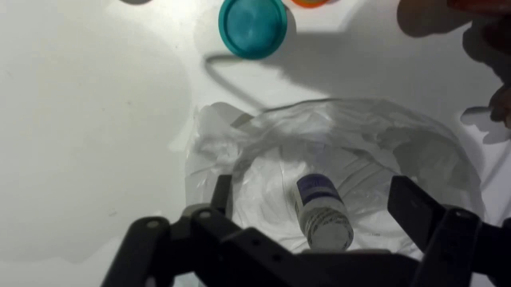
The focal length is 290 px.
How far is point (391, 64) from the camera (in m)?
0.282
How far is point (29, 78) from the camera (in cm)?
28.0
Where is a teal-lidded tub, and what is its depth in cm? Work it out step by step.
Position in the image: (252, 28)
Endpoints: (218, 30), (286, 30)
Span in the image = 286 − 218 = 68 px
True span ≈ 5.0 cm
Distance from the camera = focal length × true span ÷ span in the image = 290 × 5.0 ÷ 68 = 21.3 cm
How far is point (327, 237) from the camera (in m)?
0.249
